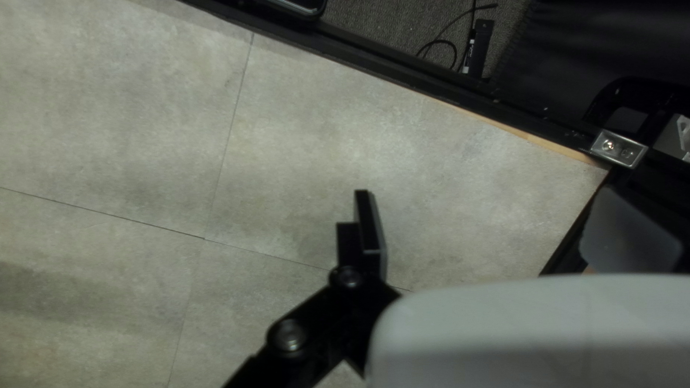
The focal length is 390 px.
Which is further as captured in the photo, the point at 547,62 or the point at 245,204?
the point at 547,62

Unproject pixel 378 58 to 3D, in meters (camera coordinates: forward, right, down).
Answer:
(0.271, 0.025, -0.097)

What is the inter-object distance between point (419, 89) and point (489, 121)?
6.1 centimetres

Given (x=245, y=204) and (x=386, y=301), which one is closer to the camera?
(x=386, y=301)

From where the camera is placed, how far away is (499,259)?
35.0 centimetres

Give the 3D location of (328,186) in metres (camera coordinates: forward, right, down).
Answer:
(0.308, -0.011, -0.007)

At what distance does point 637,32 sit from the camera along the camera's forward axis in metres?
0.679

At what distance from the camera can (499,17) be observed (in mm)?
1067

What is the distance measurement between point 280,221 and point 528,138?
207 mm

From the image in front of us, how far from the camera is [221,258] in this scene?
1.083 ft

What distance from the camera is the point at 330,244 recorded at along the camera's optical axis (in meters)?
0.332

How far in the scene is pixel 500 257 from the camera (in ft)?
1.145

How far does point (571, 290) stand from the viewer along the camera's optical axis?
79 millimetres

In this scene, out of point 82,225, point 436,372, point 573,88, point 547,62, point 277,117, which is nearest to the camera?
point 436,372

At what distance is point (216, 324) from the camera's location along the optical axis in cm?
36.1

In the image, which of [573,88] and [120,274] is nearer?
[120,274]

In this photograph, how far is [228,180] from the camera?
0.300 metres

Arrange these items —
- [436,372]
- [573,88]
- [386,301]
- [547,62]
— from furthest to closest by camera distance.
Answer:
[547,62] → [573,88] → [386,301] → [436,372]

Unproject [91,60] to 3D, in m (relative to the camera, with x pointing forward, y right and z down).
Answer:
(0.257, -0.167, -0.090)

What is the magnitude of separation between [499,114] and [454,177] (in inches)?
2.29

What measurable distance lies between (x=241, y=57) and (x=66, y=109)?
0.421ft

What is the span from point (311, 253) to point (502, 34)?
1.006 metres
